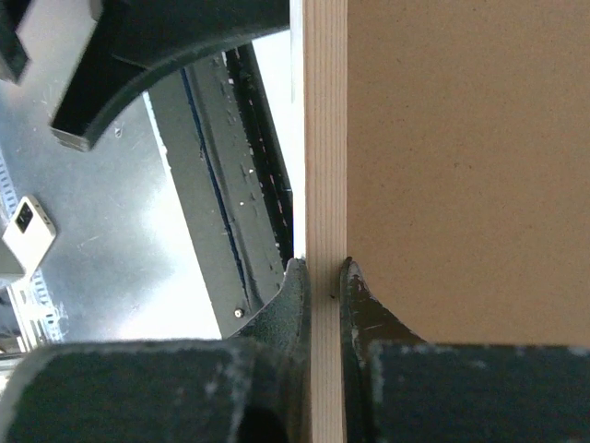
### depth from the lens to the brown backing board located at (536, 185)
Around 168 millimeters

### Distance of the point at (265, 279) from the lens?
Around 449 millimeters

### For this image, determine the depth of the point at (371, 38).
Around 144 millimeters

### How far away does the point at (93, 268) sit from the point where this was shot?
Around 602 millimeters

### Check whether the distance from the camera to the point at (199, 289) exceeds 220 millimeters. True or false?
True

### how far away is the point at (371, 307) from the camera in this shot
Around 96 millimeters

